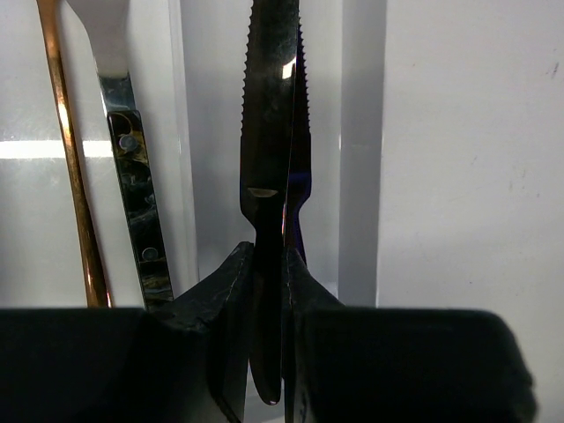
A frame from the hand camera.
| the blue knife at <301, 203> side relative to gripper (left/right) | right |
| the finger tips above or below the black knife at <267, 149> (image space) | below |
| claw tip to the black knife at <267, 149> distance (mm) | 45 |
